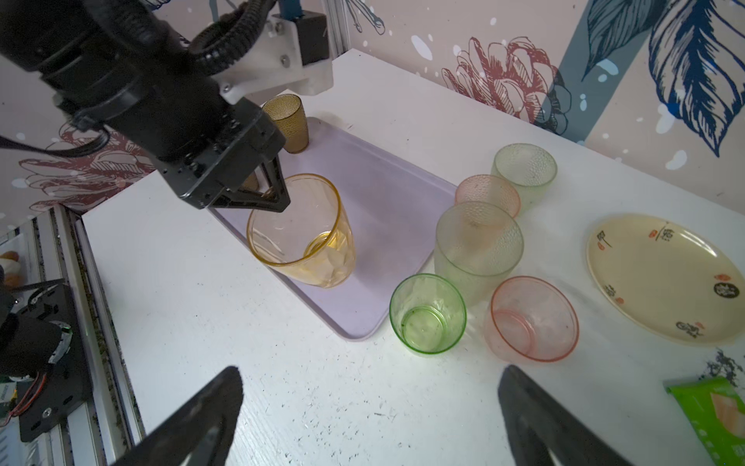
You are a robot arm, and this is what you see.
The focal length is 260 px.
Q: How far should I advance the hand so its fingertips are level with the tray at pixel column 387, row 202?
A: 33 centimeters
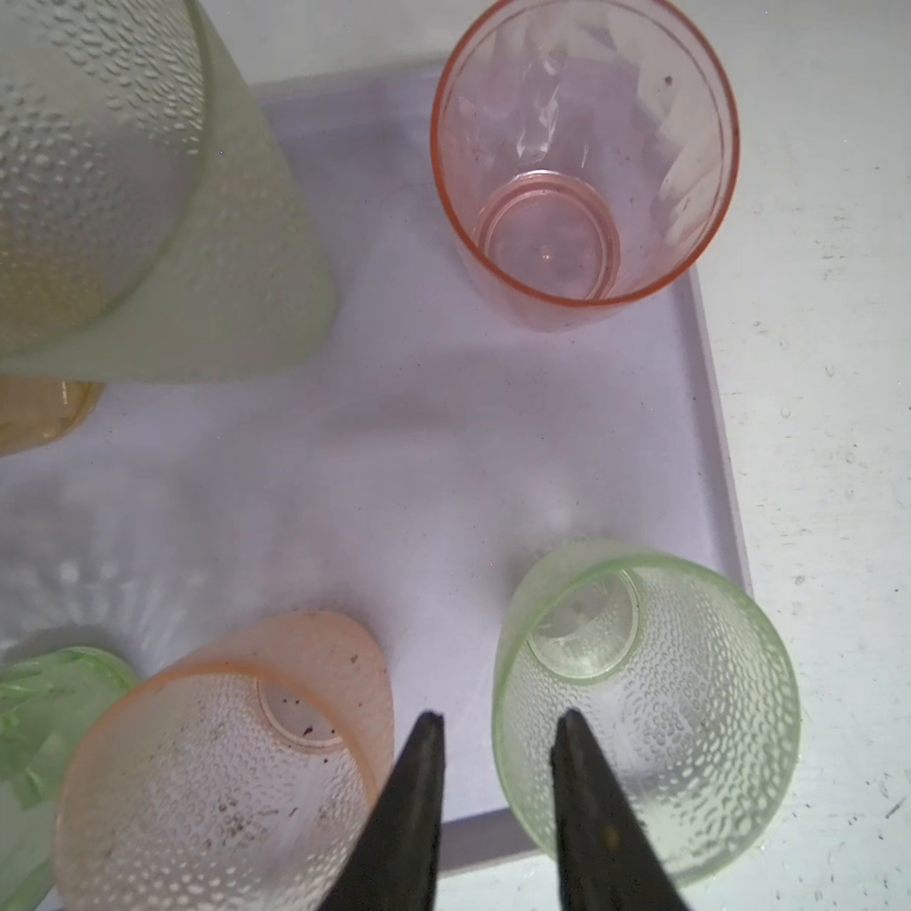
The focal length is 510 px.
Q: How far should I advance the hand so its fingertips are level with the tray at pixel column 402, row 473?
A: 11 centimeters
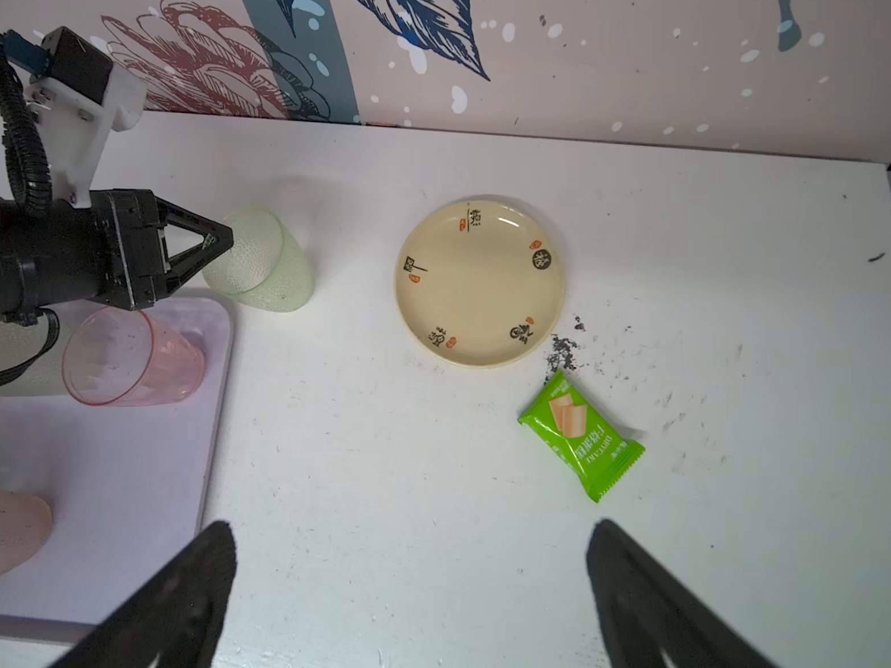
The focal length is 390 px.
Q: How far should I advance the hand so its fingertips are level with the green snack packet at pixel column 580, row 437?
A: 16 centimeters
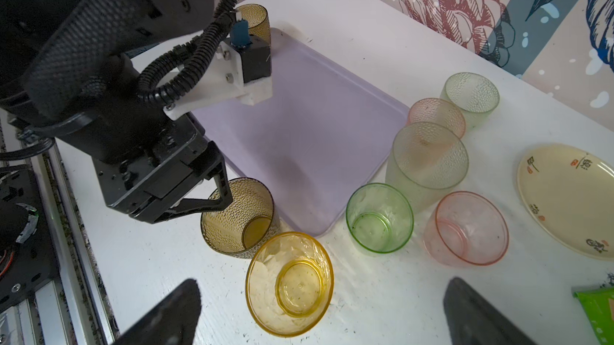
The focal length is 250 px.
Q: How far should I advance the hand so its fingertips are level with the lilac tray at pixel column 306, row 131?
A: 33 centimeters
